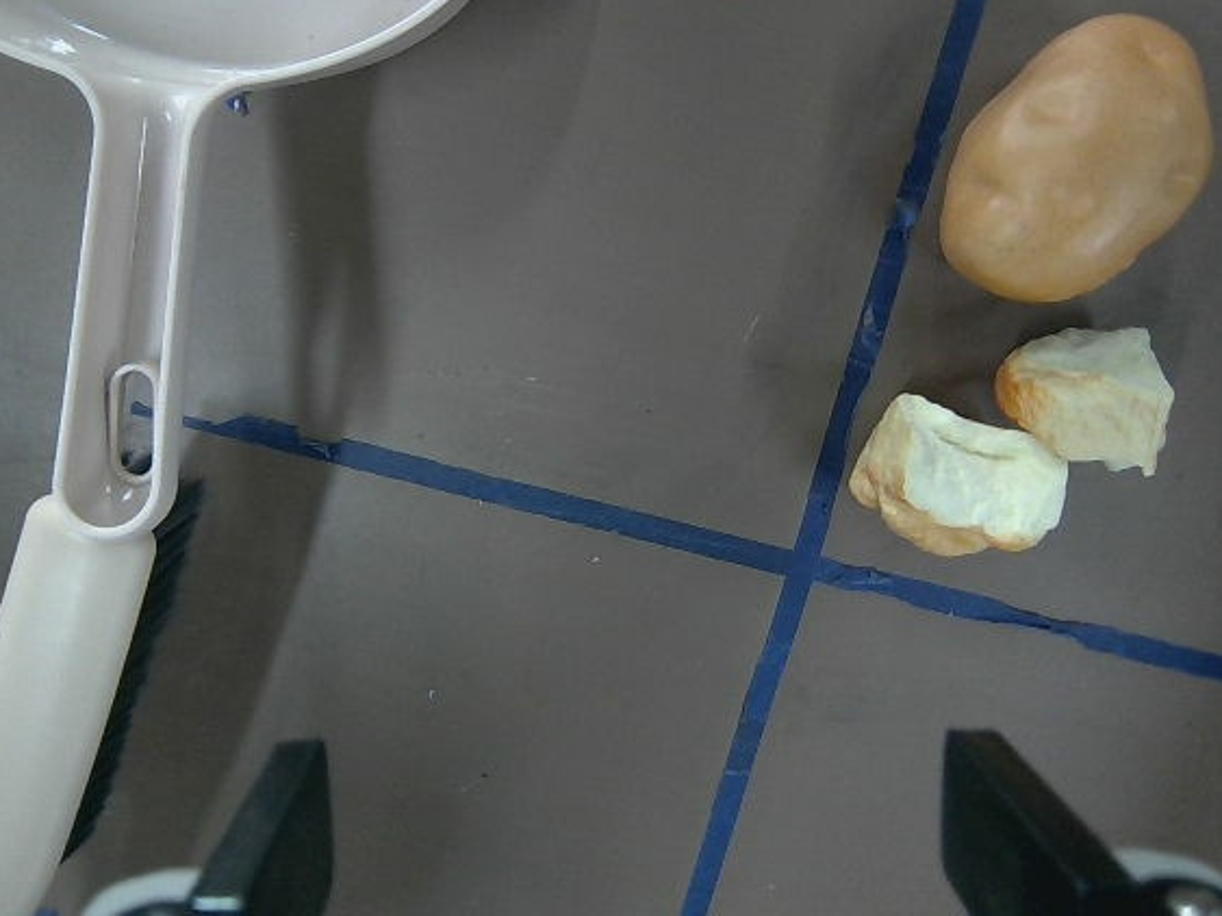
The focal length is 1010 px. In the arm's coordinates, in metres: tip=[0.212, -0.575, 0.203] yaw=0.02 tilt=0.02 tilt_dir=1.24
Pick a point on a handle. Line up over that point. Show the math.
Handle: at (74, 591)
Spot straight below the gripper: (587, 508)
Error right in the image ≈ -0.158 m
Error up in the image ≈ -0.010 m
Image right, in the arm's axes = (cos(yaw), sin(yaw)) = (cos(0.02), sin(0.02)) = (1.000, 0.020)
Image up, in the arm's axes = (-sin(yaw), cos(yaw)) = (-0.020, 1.000)
Move = error right × image right + error up × image up = -0.158 × (1.000, 0.020) + (-0.010) × (-0.020, 1.000) = (-0.158, -0.013) m
Goal = tip + move = (0.212, -0.575) + (-0.158, -0.013) = (0.054, -0.588) m
Length of the move = √((-0.158)² + (-0.013)²) = 0.159 m
Lined up to begin with (within 0.02 m)? 0.159 ≥ 0.02, so no
